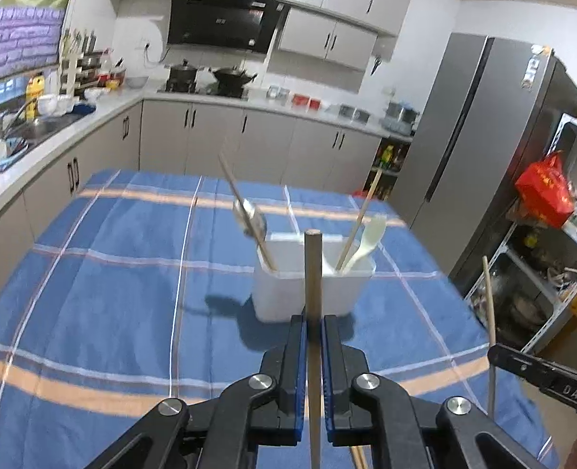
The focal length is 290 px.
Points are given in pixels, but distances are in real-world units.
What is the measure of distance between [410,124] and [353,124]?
0.570 meters

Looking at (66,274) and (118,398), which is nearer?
(118,398)

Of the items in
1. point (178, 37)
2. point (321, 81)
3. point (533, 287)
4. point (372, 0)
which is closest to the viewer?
point (533, 287)

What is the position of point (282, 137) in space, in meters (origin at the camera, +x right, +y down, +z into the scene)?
(-0.059, -0.756, 2.211)

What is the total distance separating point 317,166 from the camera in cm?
240.4

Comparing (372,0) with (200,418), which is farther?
(372,0)

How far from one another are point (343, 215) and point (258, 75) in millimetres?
2204

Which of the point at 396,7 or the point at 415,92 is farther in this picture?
the point at 415,92

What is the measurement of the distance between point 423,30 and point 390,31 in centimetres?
71.9

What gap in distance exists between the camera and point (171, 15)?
68.50 inches

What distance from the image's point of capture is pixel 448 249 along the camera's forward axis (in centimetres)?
157.7

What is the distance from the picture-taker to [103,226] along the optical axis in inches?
18.00

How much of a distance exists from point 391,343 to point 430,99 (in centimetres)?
197.5

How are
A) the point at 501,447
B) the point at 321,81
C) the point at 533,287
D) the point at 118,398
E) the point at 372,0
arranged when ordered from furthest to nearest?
the point at 321,81 > the point at 372,0 > the point at 533,287 > the point at 118,398 > the point at 501,447

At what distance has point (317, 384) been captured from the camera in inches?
4.60

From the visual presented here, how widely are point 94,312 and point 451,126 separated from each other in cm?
197.2

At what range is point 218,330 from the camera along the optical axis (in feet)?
1.150

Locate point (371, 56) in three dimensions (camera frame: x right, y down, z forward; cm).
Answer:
(76.2, -174.1, 238.8)

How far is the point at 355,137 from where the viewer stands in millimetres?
2304

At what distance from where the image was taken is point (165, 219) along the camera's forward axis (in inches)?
20.52

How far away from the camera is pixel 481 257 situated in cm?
152.1

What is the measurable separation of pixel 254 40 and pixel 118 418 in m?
2.577

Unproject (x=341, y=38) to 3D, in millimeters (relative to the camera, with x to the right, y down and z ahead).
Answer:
(398, -1645, 2027)
